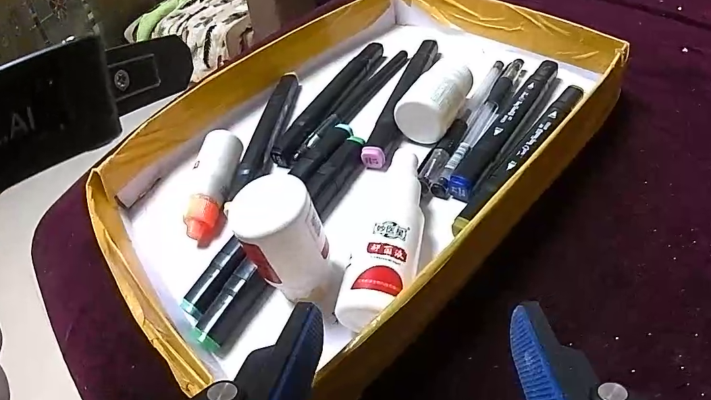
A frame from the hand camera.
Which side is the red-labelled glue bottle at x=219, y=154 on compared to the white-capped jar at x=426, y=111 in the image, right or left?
Left

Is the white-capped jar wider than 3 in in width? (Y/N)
N

